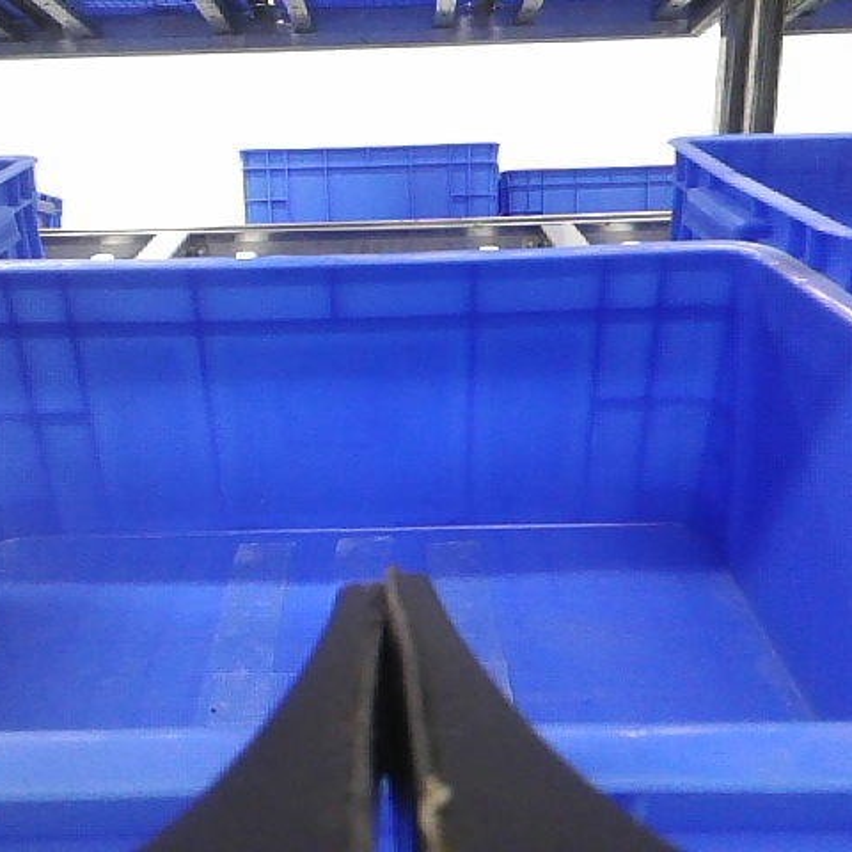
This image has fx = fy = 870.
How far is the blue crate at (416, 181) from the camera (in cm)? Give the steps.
Real size ≈ 37.7 cm
Opposite edges: (246, 187), (498, 180)
Apparent size = √((498 − 246)² + (187 − 180)²) = 252 px
Distance = focal length × real size / apparent size = 870 × 37.7 / 252 = 130.2 cm
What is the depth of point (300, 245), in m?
1.028
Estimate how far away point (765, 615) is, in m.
0.396
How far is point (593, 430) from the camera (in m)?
0.452
